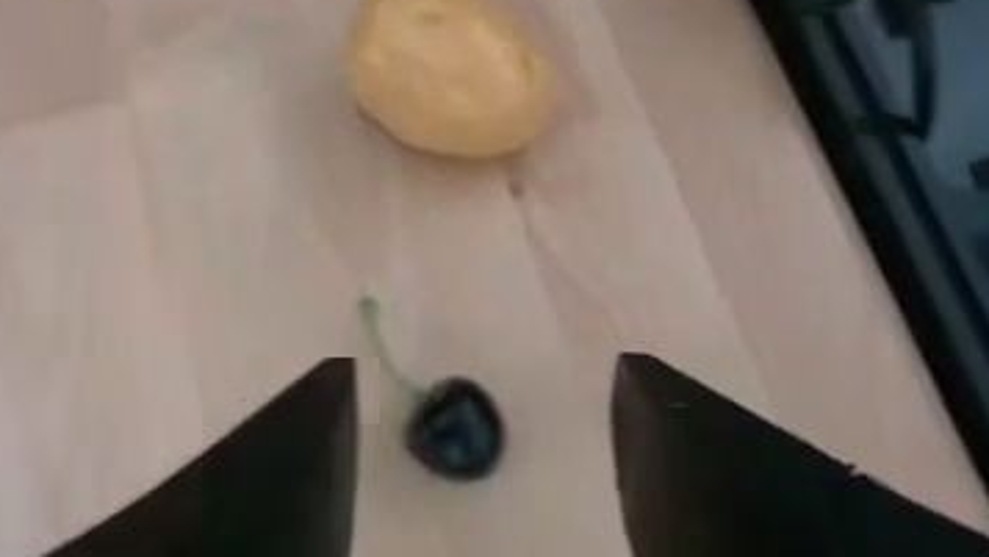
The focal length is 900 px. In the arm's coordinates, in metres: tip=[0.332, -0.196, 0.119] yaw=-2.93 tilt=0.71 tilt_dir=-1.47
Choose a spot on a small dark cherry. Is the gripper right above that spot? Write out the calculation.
Small dark cherry: at (455, 425)
Going straight down, the gripper lands at: (383, 494)
Gap right in the image ≈ 0.017 m
Gap up in the image ≈ 0.016 m
Image right, in the arm's axes = (cos(yaw), sin(yaw)) = (cos(-2.93), sin(-2.93)) = (-0.978, -0.210)
Image up, in the arm's axes = (-sin(yaw), cos(yaw)) = (0.210, -0.978)
Move = gap right * image right + gap up * image up = 0.017 * (-0.978, -0.210) + 0.016 * (0.210, -0.978) = (-0.013, -0.019) m
Target = tip + move = (0.332, -0.196) + (-0.013, -0.019) = (0.319, -0.215) m
Distance to move = sqrt((-0.013)^2 + (-0.019)^2) = 0.023 m
Lined up (within 0.02 m)? 0.023 >= 0.02, so no
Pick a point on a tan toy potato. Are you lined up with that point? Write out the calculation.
Tan toy potato: at (450, 67)
Going straight down, the gripper lands at: (383, 494)
Gap right in the image ≈ 0.015 m
Gap up in the image ≈ 0.101 m
Image right, in the arm's axes = (cos(yaw), sin(yaw)) = (cos(-2.93), sin(-2.93)) = (-0.978, -0.210)
Image up, in the arm's axes = (-sin(yaw), cos(yaw)) = (0.210, -0.978)
Move = gap right * image right + gap up * image up = 0.015 * (-0.978, -0.210) + 0.101 * (0.210, -0.978) = (0.007, -0.102) m
Target = tip + move = (0.332, -0.196) + (0.007, -0.102) = (0.339, -0.298) m
Distance to move = sqrt(0.007^2 + (-0.102)^2) = 0.102 m
Lined up (within 0.02 m)? 0.102 >= 0.02, so no
